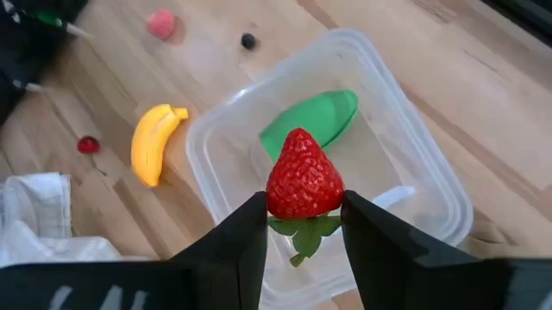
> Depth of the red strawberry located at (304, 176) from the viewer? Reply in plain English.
The range from the camera to the red strawberry located at (304, 176) is 10.1 centimeters.
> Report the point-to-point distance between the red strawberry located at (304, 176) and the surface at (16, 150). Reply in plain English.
The segment joining the red strawberry located at (304, 176) and the surface at (16, 150) has a length of 50.5 centimeters.
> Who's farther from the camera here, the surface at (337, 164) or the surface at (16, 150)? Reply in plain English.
Comparing the surface at (337, 164) with the surface at (16, 150), the object at greater depth is the surface at (16, 150).
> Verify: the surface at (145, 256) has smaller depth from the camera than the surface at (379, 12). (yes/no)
No
